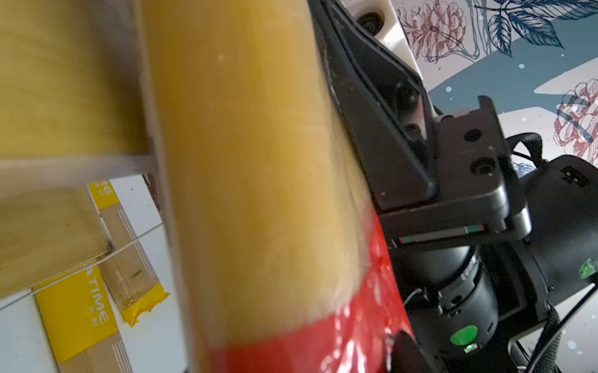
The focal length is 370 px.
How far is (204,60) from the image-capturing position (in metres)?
0.062

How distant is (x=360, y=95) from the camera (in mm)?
115

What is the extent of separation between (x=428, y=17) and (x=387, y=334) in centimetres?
69.9

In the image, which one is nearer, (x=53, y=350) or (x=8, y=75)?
(x=8, y=75)

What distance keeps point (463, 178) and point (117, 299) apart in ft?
1.649

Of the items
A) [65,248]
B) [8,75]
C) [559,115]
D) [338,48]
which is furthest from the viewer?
[559,115]

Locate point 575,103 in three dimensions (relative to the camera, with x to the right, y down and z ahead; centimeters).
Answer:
(49.5, -14.0, 63.7)

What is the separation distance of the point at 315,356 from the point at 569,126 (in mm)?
761

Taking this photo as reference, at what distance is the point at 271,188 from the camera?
0.214ft

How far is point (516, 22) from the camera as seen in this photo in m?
0.636

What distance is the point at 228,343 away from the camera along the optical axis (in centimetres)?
6.8

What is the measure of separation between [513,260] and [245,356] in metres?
0.179

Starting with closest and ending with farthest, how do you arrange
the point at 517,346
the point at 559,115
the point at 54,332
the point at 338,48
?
the point at 338,48 < the point at 517,346 < the point at 54,332 < the point at 559,115

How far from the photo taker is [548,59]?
635mm

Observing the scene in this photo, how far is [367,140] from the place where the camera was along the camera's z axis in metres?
0.121

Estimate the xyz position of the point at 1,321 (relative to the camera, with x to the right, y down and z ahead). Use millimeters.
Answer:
(-287, 119, 383)

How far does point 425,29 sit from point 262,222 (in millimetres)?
708

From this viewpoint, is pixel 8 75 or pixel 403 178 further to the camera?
pixel 403 178

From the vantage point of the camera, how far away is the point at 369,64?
0.141 metres

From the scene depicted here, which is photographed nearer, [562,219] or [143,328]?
[562,219]

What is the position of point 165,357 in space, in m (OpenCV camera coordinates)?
(-0.193, 0.227, 0.576)

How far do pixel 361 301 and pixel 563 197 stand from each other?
16.9 centimetres

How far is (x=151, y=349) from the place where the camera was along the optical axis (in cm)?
55.7
